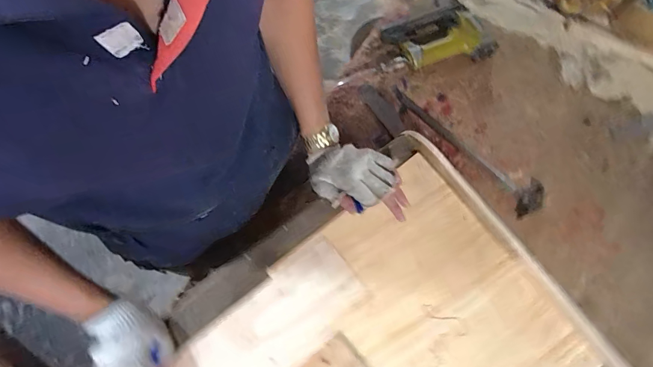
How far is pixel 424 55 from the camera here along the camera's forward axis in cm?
74.6

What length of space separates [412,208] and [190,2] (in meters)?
0.435

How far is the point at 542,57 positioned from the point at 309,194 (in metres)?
0.538

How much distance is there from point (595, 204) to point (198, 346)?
2.211ft

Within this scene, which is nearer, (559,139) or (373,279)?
(373,279)

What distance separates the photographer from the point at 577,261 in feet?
2.114

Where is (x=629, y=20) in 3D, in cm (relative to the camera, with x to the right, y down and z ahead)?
(59.8, -32.2, 76.7)

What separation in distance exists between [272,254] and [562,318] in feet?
1.344

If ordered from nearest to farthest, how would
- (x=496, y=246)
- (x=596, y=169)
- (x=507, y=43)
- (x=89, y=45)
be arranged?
(x=89, y=45), (x=496, y=246), (x=596, y=169), (x=507, y=43)

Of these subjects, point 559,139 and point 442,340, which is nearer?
point 442,340

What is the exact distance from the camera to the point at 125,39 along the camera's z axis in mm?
222

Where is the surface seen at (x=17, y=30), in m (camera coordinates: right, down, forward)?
(-0.139, -0.069, 0.175)

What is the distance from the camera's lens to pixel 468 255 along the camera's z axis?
0.571m

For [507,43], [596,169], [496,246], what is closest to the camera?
[496,246]

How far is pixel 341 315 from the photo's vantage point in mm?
540

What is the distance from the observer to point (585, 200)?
673 mm

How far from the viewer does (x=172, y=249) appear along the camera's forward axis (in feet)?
1.785

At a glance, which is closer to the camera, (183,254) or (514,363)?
(514,363)

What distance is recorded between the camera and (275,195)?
65.1cm

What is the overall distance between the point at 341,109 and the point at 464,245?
326 mm

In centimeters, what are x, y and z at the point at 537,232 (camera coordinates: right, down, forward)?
(35.9, 8.3, 66.2)

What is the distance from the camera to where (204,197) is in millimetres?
431

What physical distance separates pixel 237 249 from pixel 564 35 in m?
0.759
